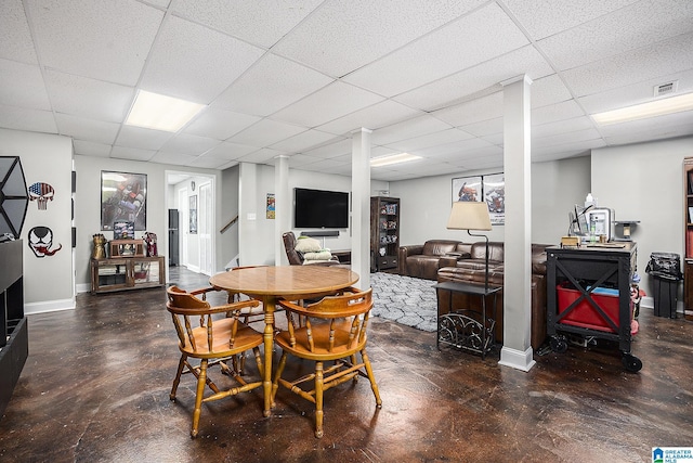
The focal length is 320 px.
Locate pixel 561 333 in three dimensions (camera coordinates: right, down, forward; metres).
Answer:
(2.14, 1.02, 3.17)

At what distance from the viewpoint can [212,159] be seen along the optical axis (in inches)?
241

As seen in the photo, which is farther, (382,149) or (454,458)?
(382,149)

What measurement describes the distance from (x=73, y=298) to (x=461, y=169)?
745 centimetres

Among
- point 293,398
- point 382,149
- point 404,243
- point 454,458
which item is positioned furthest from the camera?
point 404,243

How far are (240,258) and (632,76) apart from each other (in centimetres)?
630

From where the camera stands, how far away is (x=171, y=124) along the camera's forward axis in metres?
4.04

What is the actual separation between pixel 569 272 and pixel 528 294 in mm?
528

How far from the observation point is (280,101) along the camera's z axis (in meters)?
3.26

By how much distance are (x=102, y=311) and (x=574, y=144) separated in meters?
7.31

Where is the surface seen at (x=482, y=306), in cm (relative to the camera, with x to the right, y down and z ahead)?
(135, 74, 315)

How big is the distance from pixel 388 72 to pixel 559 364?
9.49ft

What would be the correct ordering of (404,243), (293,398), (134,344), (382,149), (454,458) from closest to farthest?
(454,458), (293,398), (134,344), (382,149), (404,243)

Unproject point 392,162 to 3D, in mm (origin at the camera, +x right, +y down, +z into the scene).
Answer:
(930, -1401, 6434)

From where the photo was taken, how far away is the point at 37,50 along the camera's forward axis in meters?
2.27

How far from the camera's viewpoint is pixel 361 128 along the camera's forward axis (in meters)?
4.13

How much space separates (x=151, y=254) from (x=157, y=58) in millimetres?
4615

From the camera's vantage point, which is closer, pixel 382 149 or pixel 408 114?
pixel 408 114

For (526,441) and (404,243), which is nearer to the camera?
(526,441)

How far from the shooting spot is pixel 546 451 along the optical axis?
1.70 m

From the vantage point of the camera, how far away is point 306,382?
243 cm

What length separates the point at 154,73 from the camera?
2.63 m

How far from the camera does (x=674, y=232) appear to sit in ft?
14.7
